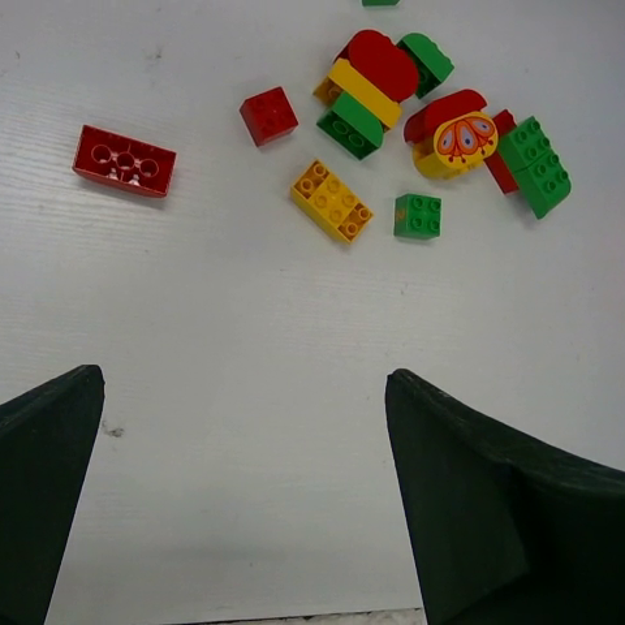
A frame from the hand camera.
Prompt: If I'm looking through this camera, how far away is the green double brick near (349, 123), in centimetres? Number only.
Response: 37.5

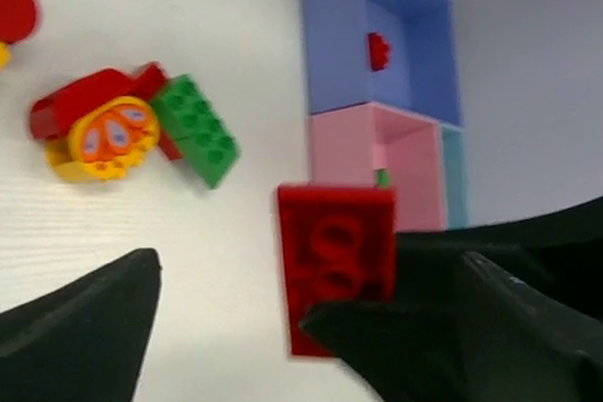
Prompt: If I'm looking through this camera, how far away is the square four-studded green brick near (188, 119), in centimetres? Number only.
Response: 37.2

